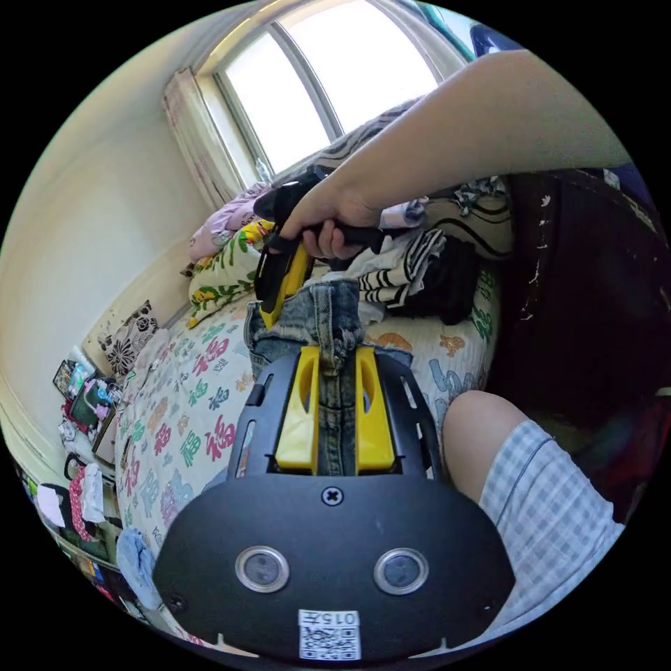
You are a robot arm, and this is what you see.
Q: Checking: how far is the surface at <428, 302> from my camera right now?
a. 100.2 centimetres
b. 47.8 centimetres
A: b
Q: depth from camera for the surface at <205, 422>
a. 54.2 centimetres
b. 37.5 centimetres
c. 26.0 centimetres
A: a
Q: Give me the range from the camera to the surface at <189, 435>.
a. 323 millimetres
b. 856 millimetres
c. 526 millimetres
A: c
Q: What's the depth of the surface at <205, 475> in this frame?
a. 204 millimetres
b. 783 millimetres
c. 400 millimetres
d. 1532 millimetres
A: c
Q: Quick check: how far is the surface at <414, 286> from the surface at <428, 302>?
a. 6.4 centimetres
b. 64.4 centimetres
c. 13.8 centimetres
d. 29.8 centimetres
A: a
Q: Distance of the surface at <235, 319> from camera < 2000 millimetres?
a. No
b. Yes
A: b
